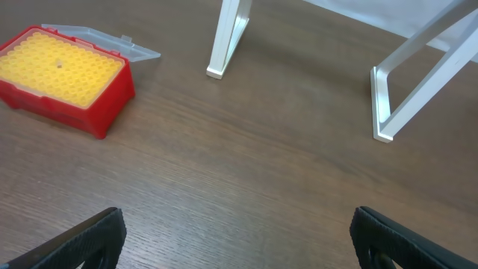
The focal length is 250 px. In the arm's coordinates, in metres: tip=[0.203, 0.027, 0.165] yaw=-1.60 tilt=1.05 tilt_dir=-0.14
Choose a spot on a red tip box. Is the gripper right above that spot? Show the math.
Red tip box: at (63, 76)
Going straight down, the gripper lands at: (203, 254)
Offset right in the picture ≈ -0.172 m
Offset up in the picture ≈ 0.160 m
Picture right, in the arm's axes = (cos(yaw), sin(yaw)) = (cos(-1.60), sin(-1.60)) = (-0.029, -1.000)
Picture up, in the arm's axes = (-sin(yaw), cos(yaw)) = (1.000, -0.029)
Move = offset right × picture right + offset up × picture up = -0.172 × (-0.029, -1.000) + 0.160 × (1.000, -0.029) = (0.165, 0.167) m
Goal = tip + move = (0.203, 0.027) + (0.165, 0.167) = (0.368, 0.194) m
Distance to move = √(0.165² + 0.167²) = 0.235 m
Lined up (within 0.02 m)? 0.235 ≥ 0.02, so no
